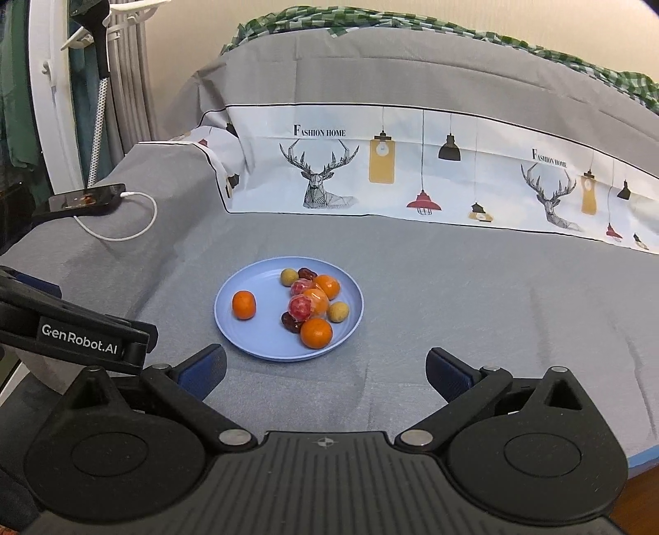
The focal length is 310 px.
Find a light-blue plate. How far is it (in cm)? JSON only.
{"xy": [262, 337], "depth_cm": 37.3}
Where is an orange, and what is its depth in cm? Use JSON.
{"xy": [316, 333], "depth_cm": 35.1}
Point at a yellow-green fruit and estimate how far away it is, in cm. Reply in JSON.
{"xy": [337, 312], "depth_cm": 38.8}
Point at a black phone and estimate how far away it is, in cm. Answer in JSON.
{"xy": [92, 201], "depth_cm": 33.7}
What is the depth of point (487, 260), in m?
0.507
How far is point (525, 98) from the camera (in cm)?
55.8
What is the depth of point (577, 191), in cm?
60.7
